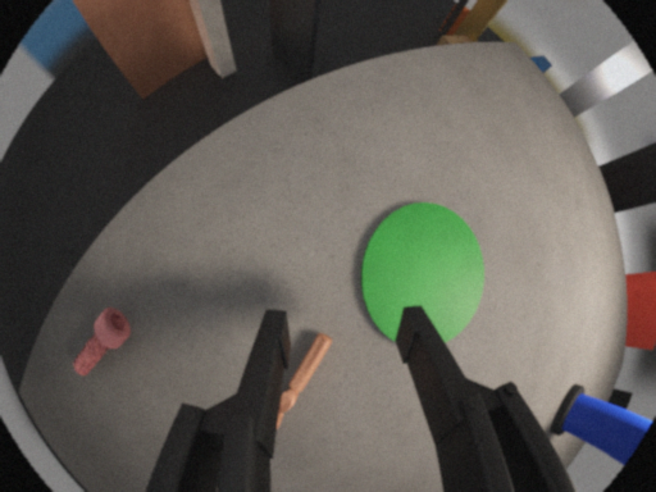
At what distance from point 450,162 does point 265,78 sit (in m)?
1.483

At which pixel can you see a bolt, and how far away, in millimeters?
[105, 337], 88 millimeters

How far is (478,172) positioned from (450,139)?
37mm

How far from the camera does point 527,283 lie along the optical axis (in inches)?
6.10

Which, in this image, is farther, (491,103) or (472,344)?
(491,103)

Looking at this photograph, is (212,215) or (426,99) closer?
(212,215)

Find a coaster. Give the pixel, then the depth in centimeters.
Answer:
(423, 269), 13.8 centimeters

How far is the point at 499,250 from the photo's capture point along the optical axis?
15.3 cm

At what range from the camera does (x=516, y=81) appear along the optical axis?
0.200 m

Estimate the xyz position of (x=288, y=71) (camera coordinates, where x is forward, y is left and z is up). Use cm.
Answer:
(117.1, 25.3, 113.3)

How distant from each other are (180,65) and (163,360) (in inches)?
73.89

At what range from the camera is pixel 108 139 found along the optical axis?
0.967m

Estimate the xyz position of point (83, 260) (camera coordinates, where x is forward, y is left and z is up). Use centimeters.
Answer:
(11.0, 19.8, -1.2)

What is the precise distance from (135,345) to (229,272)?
0.097 meters

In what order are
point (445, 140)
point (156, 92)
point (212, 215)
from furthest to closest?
point (156, 92)
point (445, 140)
point (212, 215)

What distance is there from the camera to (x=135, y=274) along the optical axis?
0.117 m

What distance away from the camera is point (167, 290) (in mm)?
120

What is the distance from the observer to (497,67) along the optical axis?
0.196m

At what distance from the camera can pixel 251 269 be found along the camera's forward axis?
12.9cm
